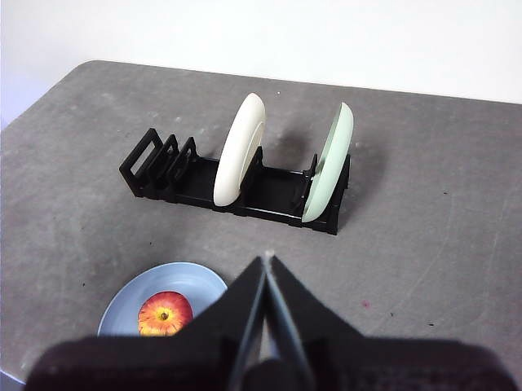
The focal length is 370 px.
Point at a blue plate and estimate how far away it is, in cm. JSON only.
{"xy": [192, 280], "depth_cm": 58.6}
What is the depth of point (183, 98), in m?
0.913
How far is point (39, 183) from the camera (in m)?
0.769
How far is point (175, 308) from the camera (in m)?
0.511
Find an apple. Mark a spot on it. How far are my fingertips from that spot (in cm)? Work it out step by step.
Where the fingertips would meet: at (267, 265), depth ≈ 13.4 cm
Apple: at (165, 311), depth ≈ 50.7 cm
Forward = object depth - fingertip depth = 50.7 - 13.4 = 37.3 cm
Right of the fingertips ≈ -14.0 cm
Down from the fingertips ≈ 13.6 cm
Total distance = √(forward² + right² + down²) = √(37.3² + (-14.0)² + 13.6²) = 42.1 cm
